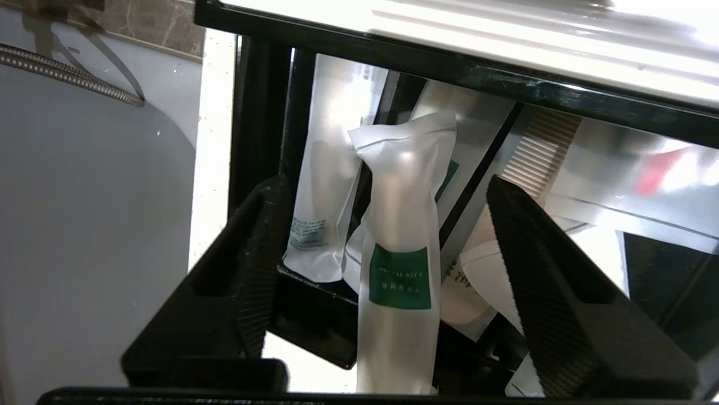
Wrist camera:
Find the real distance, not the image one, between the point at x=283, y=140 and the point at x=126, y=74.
That's roughly 49.4 cm.

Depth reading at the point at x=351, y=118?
The depth is 16.7 cm.

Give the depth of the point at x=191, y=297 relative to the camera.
Around 6.1 cm.

